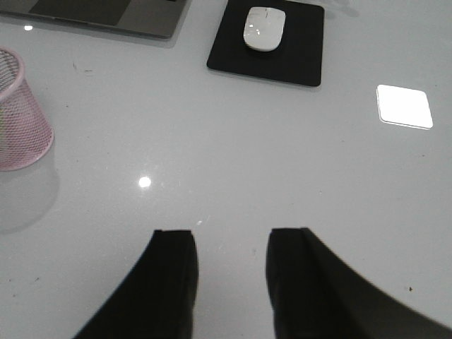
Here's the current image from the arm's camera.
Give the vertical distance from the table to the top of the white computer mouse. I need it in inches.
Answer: ~1.0 inches
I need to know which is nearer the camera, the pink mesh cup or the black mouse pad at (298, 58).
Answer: the pink mesh cup
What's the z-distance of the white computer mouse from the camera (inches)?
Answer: ~20.6 inches
